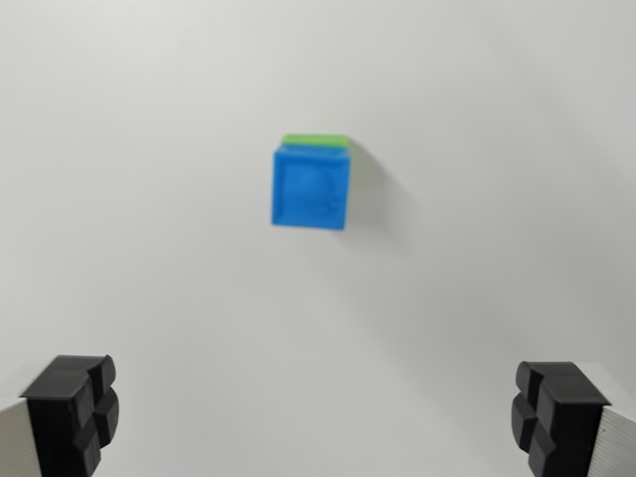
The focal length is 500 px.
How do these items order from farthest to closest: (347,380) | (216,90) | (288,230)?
(347,380), (288,230), (216,90)

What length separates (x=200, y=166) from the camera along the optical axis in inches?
17.90

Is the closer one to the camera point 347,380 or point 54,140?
point 54,140

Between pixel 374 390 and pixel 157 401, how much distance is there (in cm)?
22.3

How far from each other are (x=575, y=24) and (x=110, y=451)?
606 millimetres

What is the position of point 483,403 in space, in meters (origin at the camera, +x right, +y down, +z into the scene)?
(0.162, 0.168, 0.521)

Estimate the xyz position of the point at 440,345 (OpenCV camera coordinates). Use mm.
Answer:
(114, 105, 502)

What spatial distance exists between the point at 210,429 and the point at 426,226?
1.009ft

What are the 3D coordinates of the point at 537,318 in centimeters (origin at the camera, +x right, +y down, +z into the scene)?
(20.6, 7.6, 49.5)

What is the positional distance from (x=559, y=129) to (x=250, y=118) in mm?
273

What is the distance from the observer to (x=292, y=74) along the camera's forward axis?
43.4cm

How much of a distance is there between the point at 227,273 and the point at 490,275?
0.827ft

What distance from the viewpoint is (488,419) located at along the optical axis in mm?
526

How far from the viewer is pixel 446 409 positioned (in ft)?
1.71

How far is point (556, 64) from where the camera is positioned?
432 millimetres

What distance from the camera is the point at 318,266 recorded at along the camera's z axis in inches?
18.93

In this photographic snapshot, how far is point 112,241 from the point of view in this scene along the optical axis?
1.554 feet

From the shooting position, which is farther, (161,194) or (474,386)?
(474,386)

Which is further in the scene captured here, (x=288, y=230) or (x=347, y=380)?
(x=347, y=380)

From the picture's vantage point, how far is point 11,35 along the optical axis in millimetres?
424

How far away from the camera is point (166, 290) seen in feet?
1.60

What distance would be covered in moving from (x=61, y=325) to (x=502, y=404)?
1.475 feet

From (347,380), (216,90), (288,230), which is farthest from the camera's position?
(347,380)
